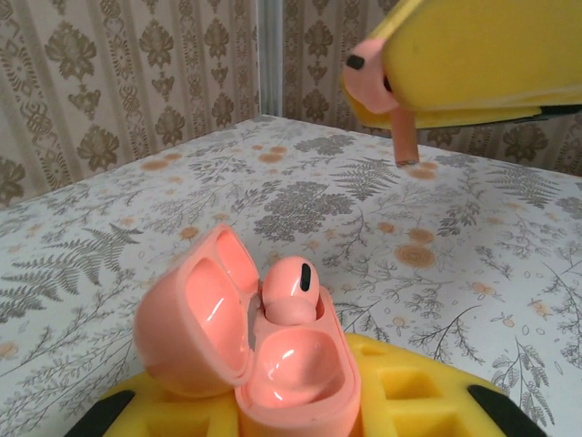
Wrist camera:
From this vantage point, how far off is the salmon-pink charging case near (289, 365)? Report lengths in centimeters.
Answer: Roughly 7.2 cm from the viewpoint.
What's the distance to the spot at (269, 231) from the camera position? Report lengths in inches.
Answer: Somewhere near 15.6 in.
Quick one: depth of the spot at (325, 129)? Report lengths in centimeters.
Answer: The spot at (325, 129) sits about 72.3 cm away.
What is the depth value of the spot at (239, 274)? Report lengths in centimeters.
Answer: Around 9.4 cm.
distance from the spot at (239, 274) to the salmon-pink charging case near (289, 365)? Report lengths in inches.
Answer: It comes to 1.2 in.
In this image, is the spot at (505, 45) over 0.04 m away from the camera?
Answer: Yes.
